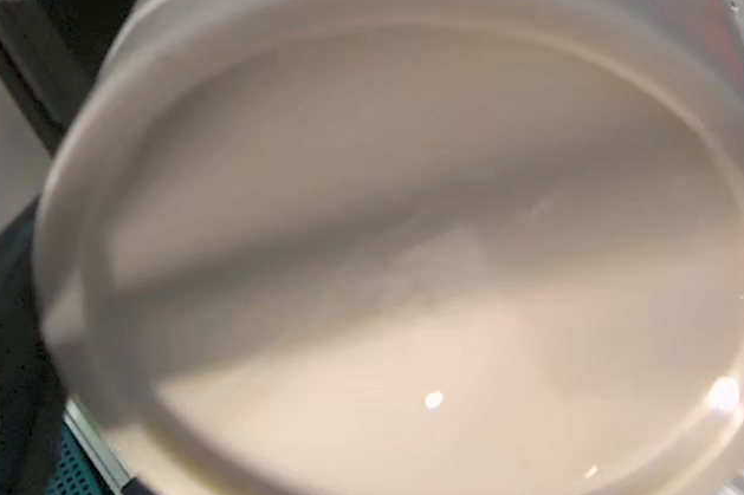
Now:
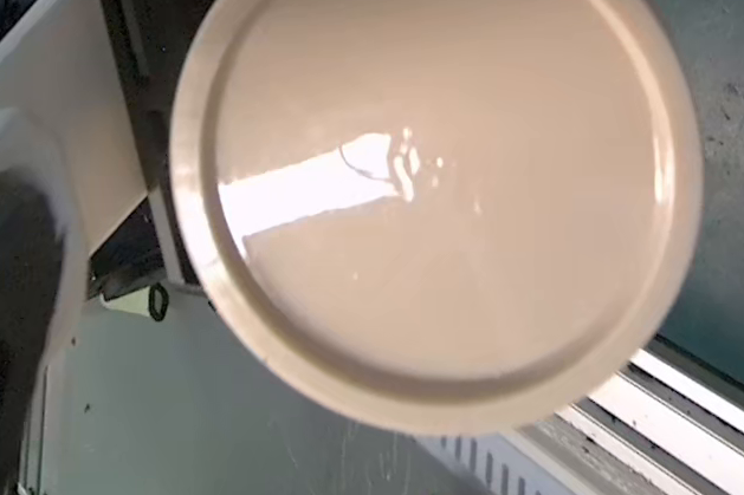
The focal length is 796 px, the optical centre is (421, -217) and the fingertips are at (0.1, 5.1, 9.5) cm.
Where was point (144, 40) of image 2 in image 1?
[45, 83]
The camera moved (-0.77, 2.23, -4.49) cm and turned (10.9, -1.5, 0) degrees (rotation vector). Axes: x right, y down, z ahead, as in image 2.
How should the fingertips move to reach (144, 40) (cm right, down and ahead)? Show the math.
In image 1: (45, 83)
Lens distortion: small
With the camera's turn undone = (45, 83) rotated by (-10.9, 1.5, 0) degrees = (35, 266)
Parallax in y = 266 - 40 = 226 px
Pixels from centre = 266 - (-217) = 483 px
Depth = (focal length * move down - pixels from centre * move ahead) / parallax = (796 * 2.23 - 483 * (-4.49)) / 226 = (1775.08 - (-2168.67)) / 226 = 3943.75 / 226 = 17.5 cm
Right of the camera ≈ -6.1 cm
Down from the camera ≈ 5.3 cm
Offset = (right, down, depth) - fingertips = (-6.1, 5.3, 17.5) - (0.1, 5.1, 9.5) = (-6.2, 0.2, 8.0) cm
If I closed now, would that point be between the fingertips? no
